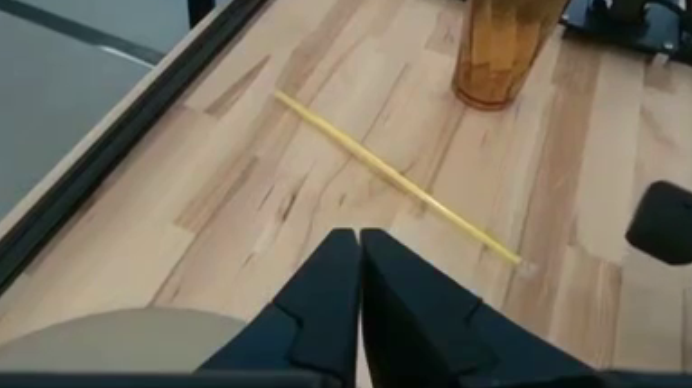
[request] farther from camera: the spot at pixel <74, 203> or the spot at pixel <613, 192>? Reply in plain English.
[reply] My answer is the spot at pixel <613, 192>.
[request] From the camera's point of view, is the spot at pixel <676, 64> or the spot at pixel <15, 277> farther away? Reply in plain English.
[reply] the spot at pixel <676, 64>
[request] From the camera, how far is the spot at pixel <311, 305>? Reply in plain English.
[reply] 75 mm or so.
